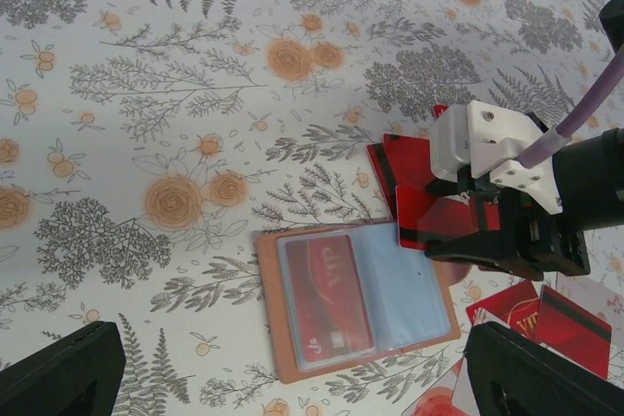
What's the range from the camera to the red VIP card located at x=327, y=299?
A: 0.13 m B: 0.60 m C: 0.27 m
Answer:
C: 0.27 m
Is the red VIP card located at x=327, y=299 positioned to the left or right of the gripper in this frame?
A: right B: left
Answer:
A: right
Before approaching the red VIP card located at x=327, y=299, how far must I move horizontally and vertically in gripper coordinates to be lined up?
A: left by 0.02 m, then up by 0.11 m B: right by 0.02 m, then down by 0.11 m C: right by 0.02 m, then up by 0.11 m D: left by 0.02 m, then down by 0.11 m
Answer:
B: right by 0.02 m, then down by 0.11 m
